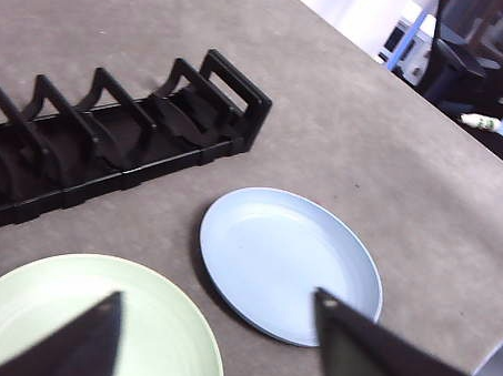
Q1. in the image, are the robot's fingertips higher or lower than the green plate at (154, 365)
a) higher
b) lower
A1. a

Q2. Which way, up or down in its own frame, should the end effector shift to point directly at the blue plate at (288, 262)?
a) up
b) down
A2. b

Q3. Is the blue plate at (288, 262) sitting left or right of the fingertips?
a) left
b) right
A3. b

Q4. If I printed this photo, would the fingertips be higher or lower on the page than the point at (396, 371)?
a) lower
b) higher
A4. b

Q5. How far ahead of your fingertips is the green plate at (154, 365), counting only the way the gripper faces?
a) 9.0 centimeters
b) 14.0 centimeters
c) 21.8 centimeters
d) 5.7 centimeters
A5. c

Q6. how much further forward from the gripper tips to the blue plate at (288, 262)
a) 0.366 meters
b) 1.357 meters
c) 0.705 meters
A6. a

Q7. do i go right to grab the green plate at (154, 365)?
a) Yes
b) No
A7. b

